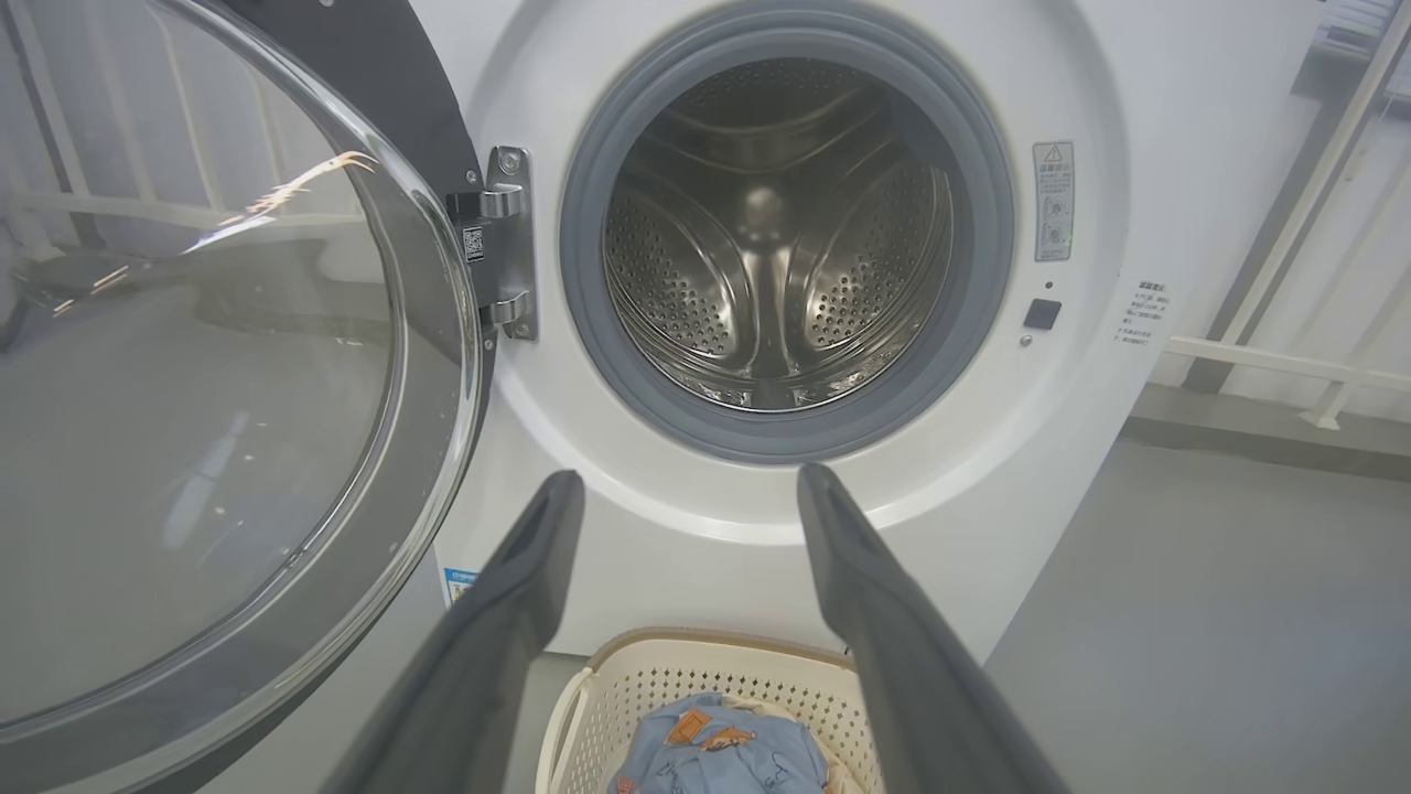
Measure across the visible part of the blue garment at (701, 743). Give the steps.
Real size ≈ 16.0 cm
Edges: (633, 743), (816, 743)
Size in pixels = 816 - 633 = 183 px
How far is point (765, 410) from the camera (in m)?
0.47
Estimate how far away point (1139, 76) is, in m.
0.31
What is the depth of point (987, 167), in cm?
35.4
